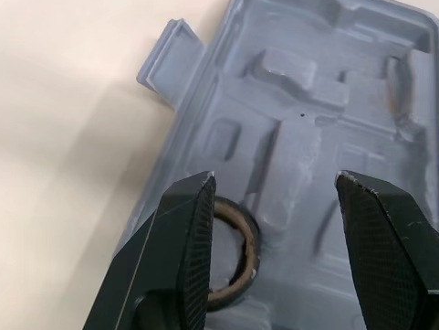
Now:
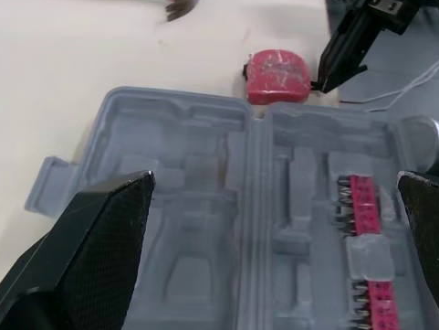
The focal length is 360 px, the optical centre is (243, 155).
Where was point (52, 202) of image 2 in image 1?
[172, 80]
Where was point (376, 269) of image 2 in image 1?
out of view
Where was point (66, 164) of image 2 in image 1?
[194, 36]
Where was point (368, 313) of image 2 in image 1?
out of view
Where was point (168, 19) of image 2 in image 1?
out of view
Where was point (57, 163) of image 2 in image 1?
[185, 30]
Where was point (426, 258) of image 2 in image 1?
on the gripper
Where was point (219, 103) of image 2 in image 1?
[395, 12]
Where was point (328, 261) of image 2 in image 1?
out of view
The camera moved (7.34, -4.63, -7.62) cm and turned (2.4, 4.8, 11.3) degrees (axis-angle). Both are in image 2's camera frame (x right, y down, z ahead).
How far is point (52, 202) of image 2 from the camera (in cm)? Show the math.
Match in image 1: (172, 80)
Lens distortion: small
With the camera's turn undone = (172, 80) rotated by (-2.4, -4.8, -11.3) degrees = (129, 113)
Parallax in y = 113 − 202 = -89 px
Pixels from centre = 113 − 155 = -42 px
Depth = (focal length × move down − pixels from centre × move ahead) ÷ parallax = (360 × (-4.63) − (-42) × (-7.62)) ÷ (-89) = (-1666.8 − 320.04) ÷ (-89) = -1986.84 ÷ (-89) = 22.3 cm
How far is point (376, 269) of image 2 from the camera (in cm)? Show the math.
Match in image 1: out of view, so can't triangulate
Depth by eye ≈ 23.0 cm
